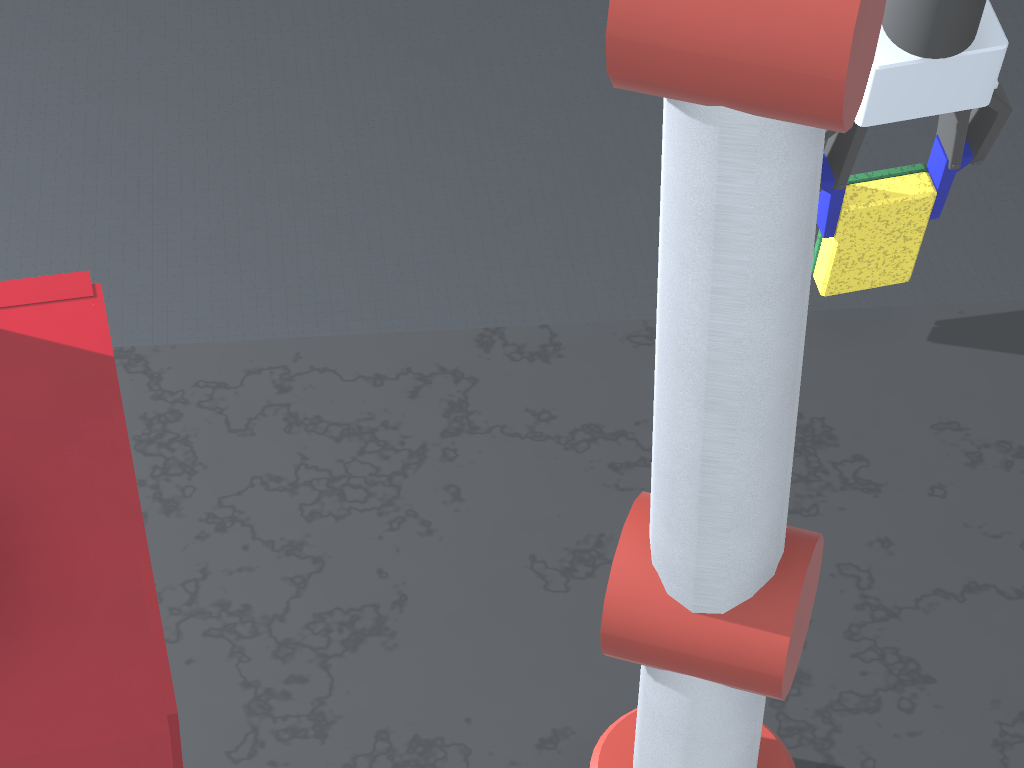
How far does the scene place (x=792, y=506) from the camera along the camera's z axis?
141.1 cm

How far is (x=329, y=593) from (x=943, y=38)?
17.81 inches

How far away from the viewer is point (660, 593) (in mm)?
1096

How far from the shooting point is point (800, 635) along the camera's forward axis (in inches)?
44.40

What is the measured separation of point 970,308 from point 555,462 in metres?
0.31

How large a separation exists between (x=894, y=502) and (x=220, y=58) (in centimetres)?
196.5

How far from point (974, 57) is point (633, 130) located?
1.79 m

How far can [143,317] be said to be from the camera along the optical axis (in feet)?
9.14

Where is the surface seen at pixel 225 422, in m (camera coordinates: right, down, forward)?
(-0.172, 0.023, 1.456)

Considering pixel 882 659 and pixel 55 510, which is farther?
pixel 882 659

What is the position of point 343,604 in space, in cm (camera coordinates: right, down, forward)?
(-9.3, 12.2, 134.1)

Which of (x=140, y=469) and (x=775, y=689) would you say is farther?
(x=140, y=469)

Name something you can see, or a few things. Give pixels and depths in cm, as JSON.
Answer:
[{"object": "sponge", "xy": [875, 231], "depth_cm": 146.5}]

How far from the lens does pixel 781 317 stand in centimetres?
95.5

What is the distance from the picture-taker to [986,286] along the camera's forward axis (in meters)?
2.87

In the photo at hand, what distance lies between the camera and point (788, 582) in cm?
108.7

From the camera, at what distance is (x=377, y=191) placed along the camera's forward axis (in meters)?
2.99

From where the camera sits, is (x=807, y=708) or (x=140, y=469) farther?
(x=140, y=469)
